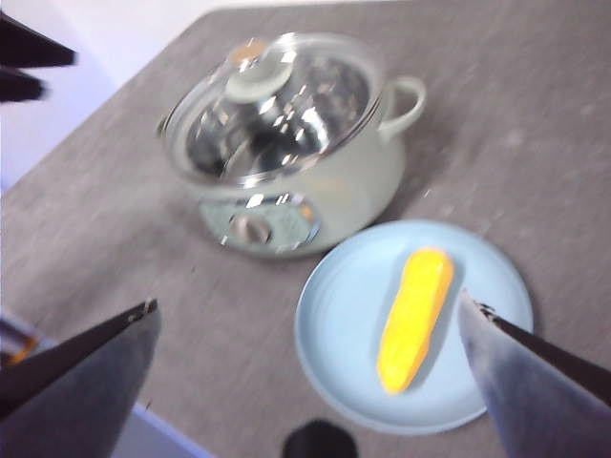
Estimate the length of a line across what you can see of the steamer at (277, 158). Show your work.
Actual size ≈ 23.2 cm
Opposite edges: (208, 226), (376, 64)
Size in the image = √((376 - 208)² + (226 - 64)²) = 233 px
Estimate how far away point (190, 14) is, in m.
1.057
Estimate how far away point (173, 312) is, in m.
0.484
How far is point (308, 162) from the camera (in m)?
0.367
